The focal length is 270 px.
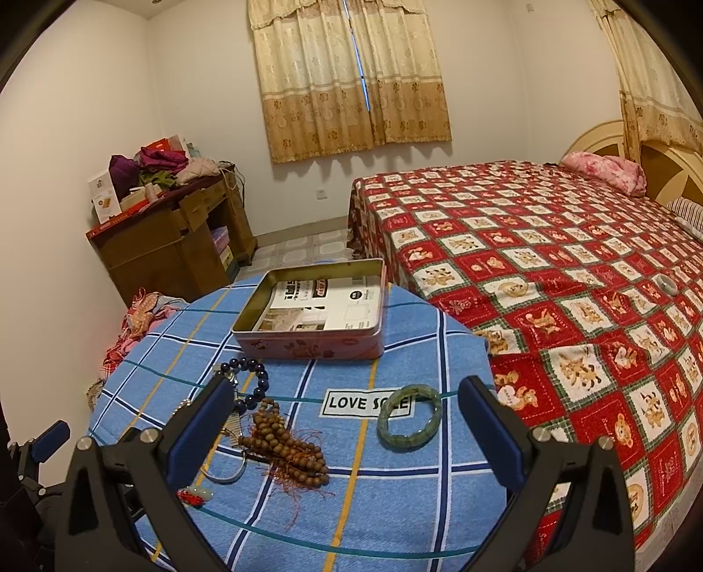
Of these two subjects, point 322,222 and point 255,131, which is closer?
point 255,131

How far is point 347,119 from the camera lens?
1.739 meters

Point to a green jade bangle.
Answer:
(409, 423)

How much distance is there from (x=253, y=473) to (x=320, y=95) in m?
2.220

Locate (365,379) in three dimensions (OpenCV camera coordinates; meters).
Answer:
(0.024, 0.088, 0.292)

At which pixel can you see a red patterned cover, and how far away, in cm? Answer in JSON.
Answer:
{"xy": [571, 273], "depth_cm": 36.4}

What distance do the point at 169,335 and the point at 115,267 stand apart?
114.0 centimetres

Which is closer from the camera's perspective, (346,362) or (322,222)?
(346,362)

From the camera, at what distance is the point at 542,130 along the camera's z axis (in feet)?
5.179

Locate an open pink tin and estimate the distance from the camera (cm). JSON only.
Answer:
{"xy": [317, 308], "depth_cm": 41.0}

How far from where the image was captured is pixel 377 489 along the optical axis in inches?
7.27

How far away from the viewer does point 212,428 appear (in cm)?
8.4

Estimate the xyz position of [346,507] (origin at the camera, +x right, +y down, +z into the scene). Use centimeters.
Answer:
(0.3, 17.1, 17.5)

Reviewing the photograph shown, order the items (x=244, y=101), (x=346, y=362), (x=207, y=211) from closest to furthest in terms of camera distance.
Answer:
(x=346, y=362), (x=207, y=211), (x=244, y=101)

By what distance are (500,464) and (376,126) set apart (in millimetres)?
2237

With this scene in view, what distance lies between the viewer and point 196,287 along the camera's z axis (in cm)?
120.3

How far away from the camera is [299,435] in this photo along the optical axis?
0.812 feet

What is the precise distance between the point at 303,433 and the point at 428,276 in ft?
1.099

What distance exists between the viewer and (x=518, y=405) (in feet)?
0.733

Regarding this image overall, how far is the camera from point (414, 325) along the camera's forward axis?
32.9cm
